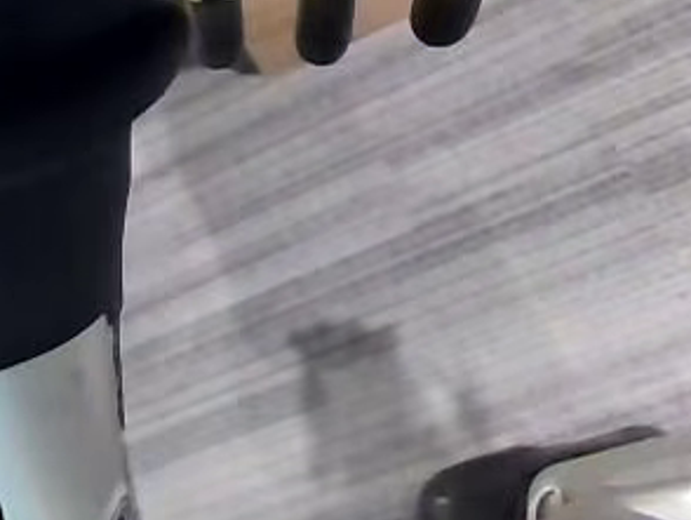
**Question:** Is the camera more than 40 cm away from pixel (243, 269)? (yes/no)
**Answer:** yes

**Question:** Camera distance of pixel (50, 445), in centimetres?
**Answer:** 8.4 cm

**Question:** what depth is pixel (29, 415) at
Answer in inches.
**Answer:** 3.1 in

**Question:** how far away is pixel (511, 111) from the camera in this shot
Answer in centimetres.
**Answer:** 63.3 cm

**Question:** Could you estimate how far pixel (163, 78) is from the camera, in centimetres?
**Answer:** 6.7 cm

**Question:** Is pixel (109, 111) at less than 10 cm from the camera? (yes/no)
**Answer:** yes

